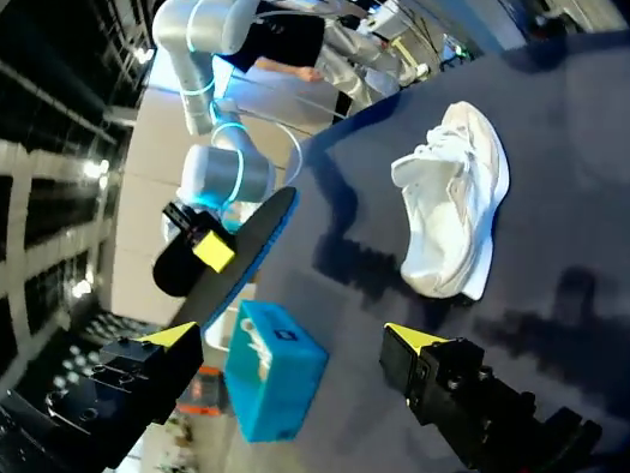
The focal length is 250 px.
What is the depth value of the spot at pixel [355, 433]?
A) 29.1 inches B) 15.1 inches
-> B)
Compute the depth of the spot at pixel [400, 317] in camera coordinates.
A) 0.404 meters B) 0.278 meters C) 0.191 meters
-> A)
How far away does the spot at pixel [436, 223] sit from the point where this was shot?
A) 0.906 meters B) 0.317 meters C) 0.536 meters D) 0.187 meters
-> B)
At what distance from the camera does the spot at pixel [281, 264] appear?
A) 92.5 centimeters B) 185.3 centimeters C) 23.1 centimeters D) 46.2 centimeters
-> A)
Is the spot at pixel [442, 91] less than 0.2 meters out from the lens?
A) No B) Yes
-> A)
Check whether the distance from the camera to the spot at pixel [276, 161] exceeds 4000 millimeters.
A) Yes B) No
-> B)
